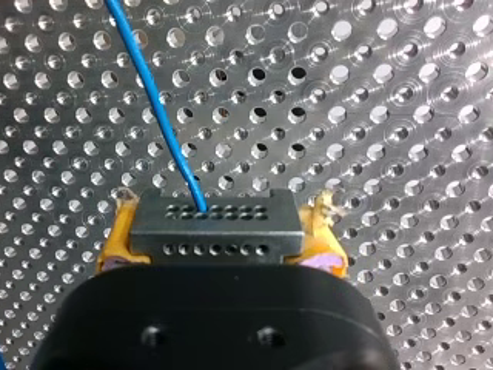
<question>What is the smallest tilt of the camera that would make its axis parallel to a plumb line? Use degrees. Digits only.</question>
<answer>29</answer>
